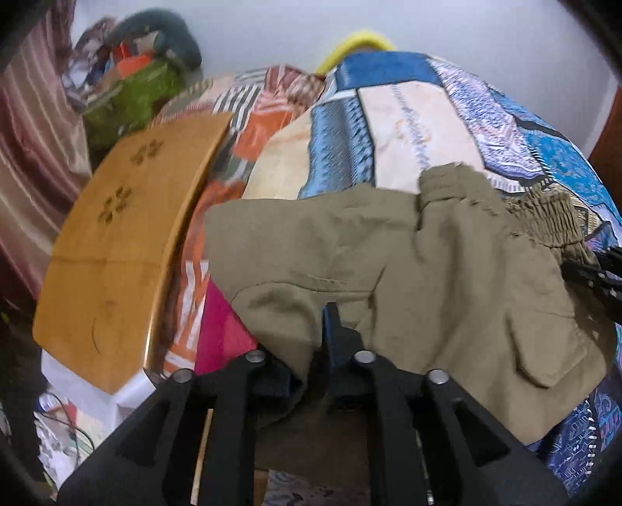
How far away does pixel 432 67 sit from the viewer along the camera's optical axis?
0.335 m

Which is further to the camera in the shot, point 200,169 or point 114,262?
point 200,169

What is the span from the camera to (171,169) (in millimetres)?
321

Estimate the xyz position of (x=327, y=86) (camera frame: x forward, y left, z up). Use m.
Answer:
(0.440, -0.034, 0.367)

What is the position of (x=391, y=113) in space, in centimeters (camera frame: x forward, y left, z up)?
(29.6, -11.6, 20.1)

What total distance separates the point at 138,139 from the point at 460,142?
633mm

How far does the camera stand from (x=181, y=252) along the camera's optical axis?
27.4 cm

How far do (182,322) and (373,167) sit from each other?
29.2cm

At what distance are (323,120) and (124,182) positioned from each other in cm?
36.2

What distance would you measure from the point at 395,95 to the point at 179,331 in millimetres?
463

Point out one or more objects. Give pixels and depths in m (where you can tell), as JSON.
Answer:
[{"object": "wooden board", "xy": [117, 249], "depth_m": 0.245}, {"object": "green bag", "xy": [132, 97]}, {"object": "patterned blue bedspread", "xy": [428, 113], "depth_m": 0.290}]

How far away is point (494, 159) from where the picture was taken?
0.871 feet

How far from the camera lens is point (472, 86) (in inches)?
12.62

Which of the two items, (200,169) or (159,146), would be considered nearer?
(200,169)

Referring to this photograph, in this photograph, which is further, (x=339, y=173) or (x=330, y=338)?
(x=339, y=173)

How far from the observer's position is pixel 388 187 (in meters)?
0.252

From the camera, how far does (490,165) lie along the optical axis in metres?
0.260

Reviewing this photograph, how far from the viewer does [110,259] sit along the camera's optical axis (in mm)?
236
